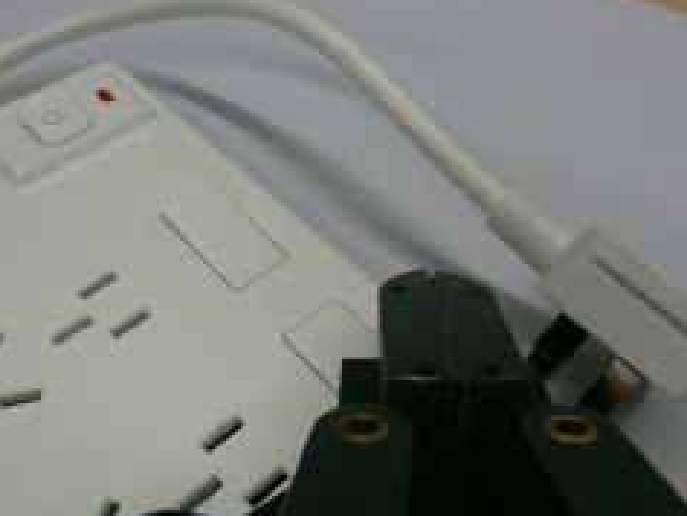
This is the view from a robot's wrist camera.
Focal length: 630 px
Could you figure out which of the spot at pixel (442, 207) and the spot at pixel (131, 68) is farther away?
the spot at pixel (131, 68)
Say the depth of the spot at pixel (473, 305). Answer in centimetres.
9.4 centimetres
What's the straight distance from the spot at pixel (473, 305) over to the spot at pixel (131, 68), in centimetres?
17.1 centimetres
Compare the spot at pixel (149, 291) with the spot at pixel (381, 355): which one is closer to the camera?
the spot at pixel (381, 355)
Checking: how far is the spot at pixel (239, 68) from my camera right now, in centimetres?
21.9 centimetres
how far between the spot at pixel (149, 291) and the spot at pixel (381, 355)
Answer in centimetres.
6.3 centimetres
